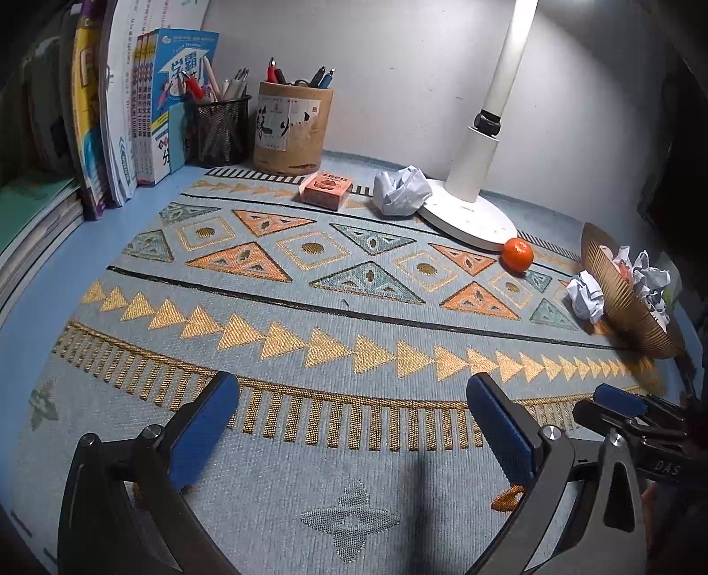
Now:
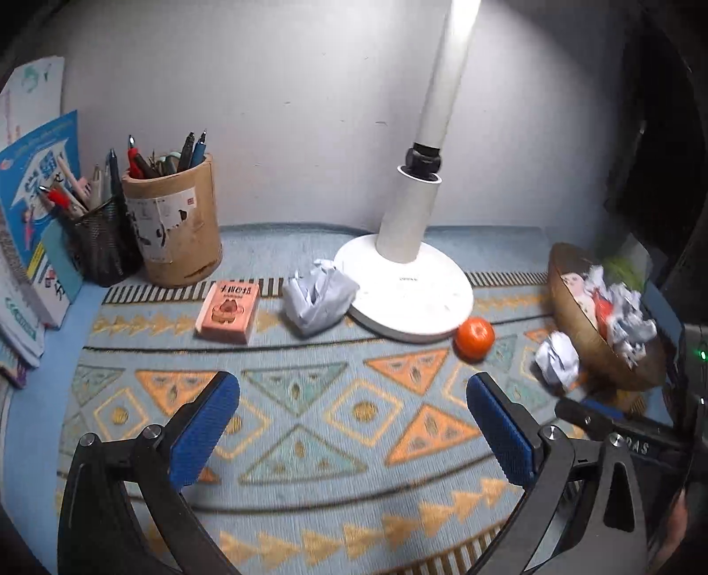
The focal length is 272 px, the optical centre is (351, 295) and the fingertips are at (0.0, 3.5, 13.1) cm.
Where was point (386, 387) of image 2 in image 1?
[445, 262]
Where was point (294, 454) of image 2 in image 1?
[364, 277]
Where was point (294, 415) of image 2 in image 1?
[370, 254]
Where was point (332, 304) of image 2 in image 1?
[411, 194]
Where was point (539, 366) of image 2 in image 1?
[570, 296]
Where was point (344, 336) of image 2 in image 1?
[414, 226]
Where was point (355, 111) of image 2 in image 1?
[440, 86]
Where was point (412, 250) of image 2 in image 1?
[473, 192]
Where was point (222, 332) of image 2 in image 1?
[321, 193]
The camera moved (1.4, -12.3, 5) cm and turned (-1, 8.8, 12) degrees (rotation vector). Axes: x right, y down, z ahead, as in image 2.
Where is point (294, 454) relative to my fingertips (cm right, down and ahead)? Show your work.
Match in image 1: (364, 277)
Lens distortion: too large to triangulate
Depth by eye ≈ 15.8 cm
Right of the camera ≈ -3.8 cm
Down from the camera ≈ 10.7 cm
From the fingertips = (right, down, depth) − fingertips = (-3.8, 10.7, 15.8) − (0.0, 3.5, 13.1) = (-3.8, 7.2, 2.7) cm
Between the fingers? no
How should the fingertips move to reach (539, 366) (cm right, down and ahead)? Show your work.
Match in image 1: (570, 296)
Lens distortion: too large to triangulate
Depth by eye ≈ 22.2 cm
Right of the camera ≈ 19.3 cm
Down from the camera ≈ 7.3 cm
From the fingertips = (right, down, depth) − fingertips = (19.3, 7.3, 22.2) − (0.0, 3.5, 13.1) = (19.3, 3.8, 9.1) cm
Between the fingers? no
